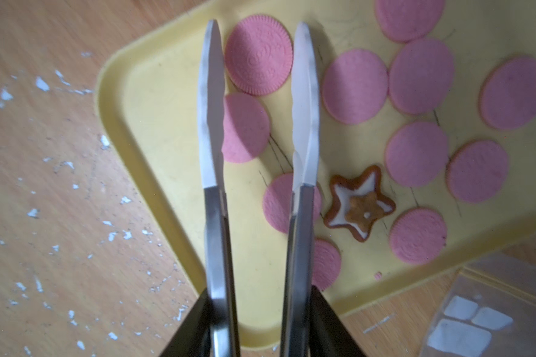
the star cookie lateral side relative to the gripper - right
required lateral move for the yellow tray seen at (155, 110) - left
gap fingertips the pink cookies - 5.1 inches
the star cookie camera distance - 5.3 inches
the yellow tray vertical misalignment, end effector frame - 2.6 inches up
